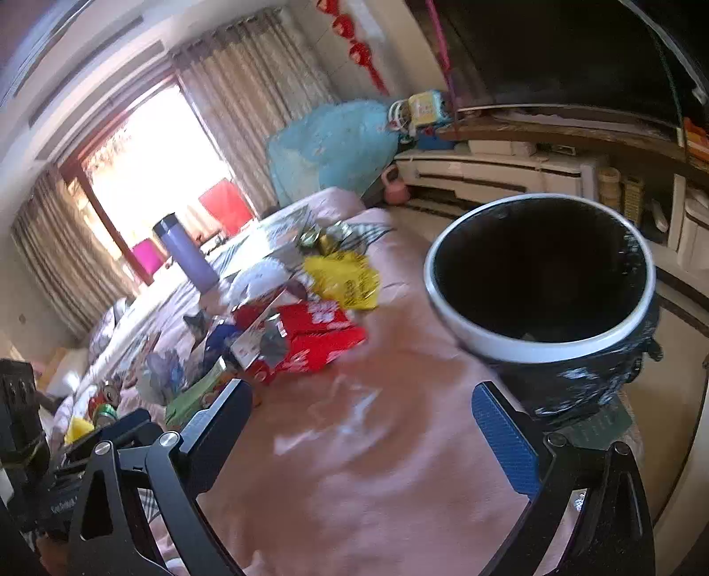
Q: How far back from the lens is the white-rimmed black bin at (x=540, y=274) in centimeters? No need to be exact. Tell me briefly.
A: I'd estimate 27cm.
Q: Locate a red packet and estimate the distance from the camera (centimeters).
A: (x=310, y=341), 20cm
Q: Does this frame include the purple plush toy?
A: No.
